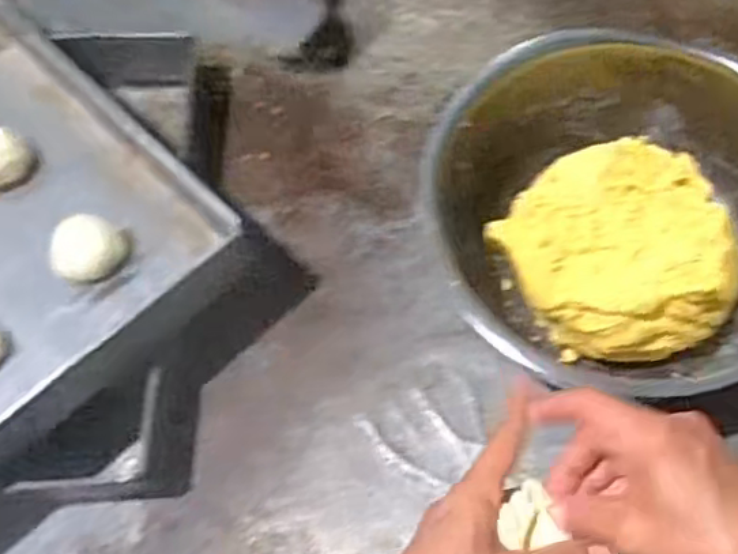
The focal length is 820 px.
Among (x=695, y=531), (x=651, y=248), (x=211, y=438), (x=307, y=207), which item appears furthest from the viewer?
(x=307, y=207)

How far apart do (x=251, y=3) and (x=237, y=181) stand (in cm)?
23.0

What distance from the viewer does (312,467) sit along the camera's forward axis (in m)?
0.717

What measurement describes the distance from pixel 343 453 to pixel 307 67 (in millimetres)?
420

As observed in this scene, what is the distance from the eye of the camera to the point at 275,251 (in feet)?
2.707

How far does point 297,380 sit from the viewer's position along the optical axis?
0.750 metres

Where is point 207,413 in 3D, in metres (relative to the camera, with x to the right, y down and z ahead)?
(-0.135, 0.122, 0.750)

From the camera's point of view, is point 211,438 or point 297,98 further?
point 297,98

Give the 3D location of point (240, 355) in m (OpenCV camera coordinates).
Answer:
(-0.109, 0.074, 0.768)

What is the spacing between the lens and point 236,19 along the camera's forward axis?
0.969 meters

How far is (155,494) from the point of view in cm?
71.9

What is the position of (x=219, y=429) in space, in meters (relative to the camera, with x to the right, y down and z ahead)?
(-0.124, 0.135, 0.741)

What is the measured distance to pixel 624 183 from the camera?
709 mm

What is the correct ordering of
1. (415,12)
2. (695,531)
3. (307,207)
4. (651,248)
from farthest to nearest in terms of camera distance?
(415,12) → (307,207) → (651,248) → (695,531)

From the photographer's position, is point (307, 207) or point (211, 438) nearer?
point (211, 438)

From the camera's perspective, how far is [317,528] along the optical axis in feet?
2.264

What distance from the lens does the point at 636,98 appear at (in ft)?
2.447

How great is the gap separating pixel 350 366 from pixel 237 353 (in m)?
0.099

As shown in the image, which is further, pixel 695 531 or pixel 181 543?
pixel 181 543

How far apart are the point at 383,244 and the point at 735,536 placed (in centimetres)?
53.0

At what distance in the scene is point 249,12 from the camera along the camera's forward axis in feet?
3.202

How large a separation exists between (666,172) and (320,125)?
1.129ft
